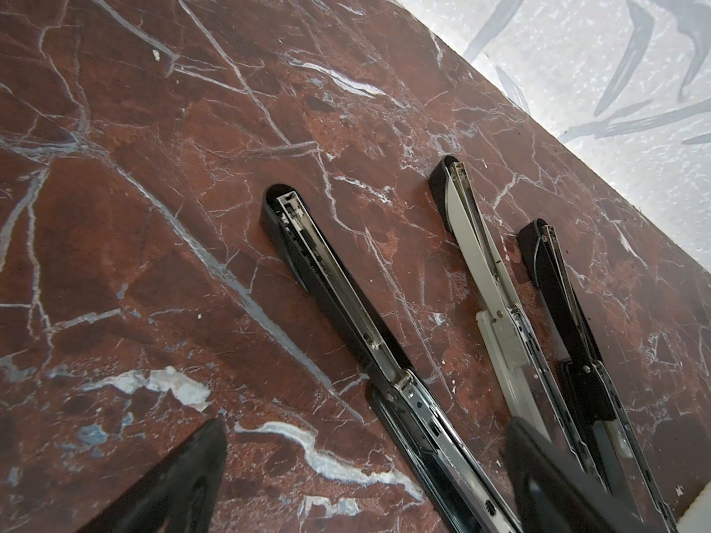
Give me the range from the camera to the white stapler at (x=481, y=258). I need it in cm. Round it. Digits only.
26

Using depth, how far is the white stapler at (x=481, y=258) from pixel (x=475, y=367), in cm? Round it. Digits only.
9

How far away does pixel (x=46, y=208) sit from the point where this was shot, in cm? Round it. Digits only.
16

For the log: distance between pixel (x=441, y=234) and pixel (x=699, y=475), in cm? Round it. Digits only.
40

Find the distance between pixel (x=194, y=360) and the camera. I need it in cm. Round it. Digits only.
17

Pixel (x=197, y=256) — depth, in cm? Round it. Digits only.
19

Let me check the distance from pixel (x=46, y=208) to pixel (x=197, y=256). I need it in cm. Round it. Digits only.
7

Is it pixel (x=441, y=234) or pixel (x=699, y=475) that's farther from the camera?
pixel (x=699, y=475)

